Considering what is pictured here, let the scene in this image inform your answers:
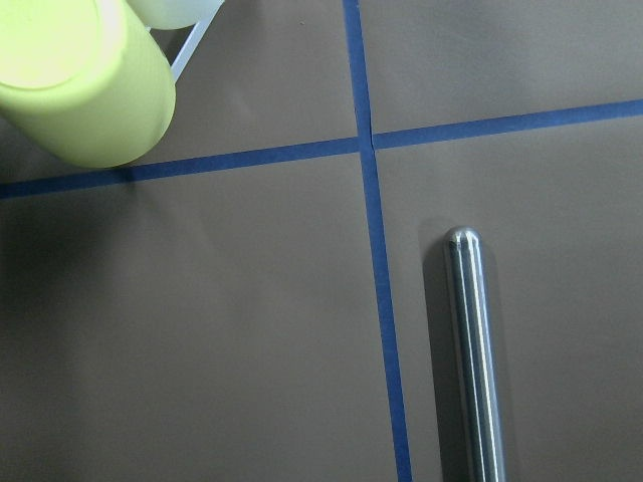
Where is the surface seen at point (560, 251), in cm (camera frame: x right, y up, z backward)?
(15.3, -0.5, -30.1)

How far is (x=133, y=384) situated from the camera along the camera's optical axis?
320 millimetres

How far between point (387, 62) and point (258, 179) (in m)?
0.109

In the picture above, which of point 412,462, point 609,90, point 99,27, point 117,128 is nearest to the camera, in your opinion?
point 99,27

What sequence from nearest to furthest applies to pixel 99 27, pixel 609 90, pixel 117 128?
1. pixel 99 27
2. pixel 117 128
3. pixel 609 90

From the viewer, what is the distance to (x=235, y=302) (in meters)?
0.312

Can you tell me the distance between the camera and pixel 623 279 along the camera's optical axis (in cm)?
30.1

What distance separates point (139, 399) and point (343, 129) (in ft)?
0.750

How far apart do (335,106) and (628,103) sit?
18.3 cm

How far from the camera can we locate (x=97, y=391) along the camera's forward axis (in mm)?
321

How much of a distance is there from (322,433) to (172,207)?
18.3cm

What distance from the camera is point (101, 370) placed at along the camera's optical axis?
12.59 inches

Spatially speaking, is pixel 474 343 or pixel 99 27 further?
pixel 474 343

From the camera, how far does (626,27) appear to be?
0.285m

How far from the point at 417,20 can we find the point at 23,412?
372mm

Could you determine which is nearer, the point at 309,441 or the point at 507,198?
the point at 507,198

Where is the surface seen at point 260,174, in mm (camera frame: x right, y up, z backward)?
(-40, 45, -303)

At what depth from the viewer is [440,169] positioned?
0.299 metres

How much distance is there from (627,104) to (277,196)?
0.744 ft

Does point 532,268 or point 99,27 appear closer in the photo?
point 99,27

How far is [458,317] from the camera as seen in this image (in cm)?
29.6

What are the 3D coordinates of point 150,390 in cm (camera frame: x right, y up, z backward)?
(-11.8, -10.0, -32.0)

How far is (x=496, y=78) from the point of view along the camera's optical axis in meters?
0.291
